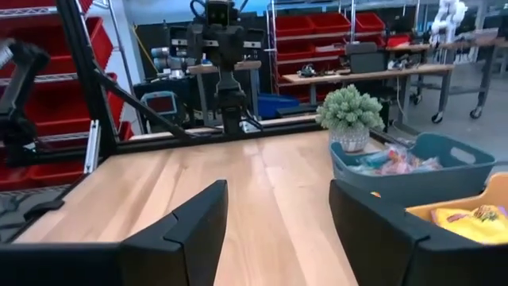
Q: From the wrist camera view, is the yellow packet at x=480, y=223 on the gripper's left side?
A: no
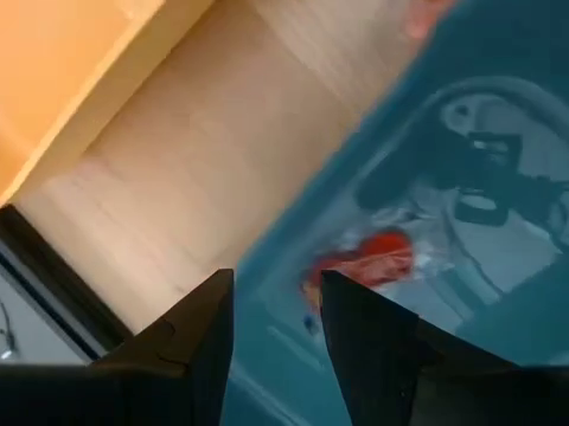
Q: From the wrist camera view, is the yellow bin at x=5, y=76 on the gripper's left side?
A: yes
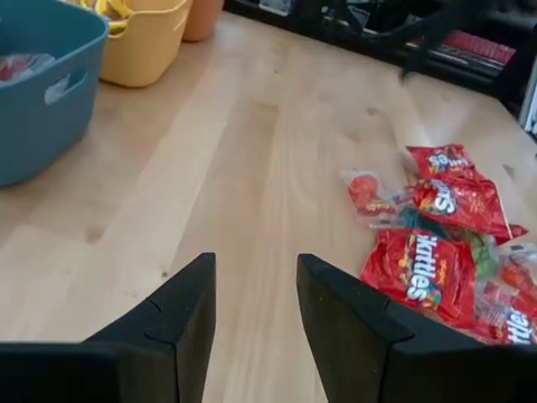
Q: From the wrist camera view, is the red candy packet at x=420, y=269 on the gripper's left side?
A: no
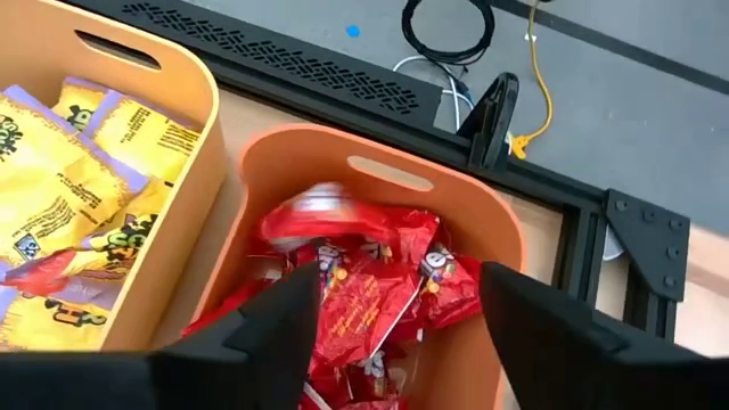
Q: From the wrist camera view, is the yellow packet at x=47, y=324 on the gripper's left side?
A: yes
